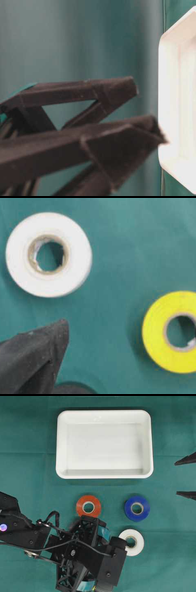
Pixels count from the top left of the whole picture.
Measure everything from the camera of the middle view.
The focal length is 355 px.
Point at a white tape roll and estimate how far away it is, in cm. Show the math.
Pixel: (49, 255)
Edges: (5, 254), (91, 254)
Size in pixels = 91 - 5 = 86 px
Actual size: about 7.8 cm
Depth = focal length * actual size / size in pixels = 355 * 7.8 / 86 = 32.2 cm
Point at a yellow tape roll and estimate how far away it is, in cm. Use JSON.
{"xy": [179, 332], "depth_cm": 34.3}
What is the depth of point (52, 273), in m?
0.324
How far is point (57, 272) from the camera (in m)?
0.324
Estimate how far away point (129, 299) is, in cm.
34.4
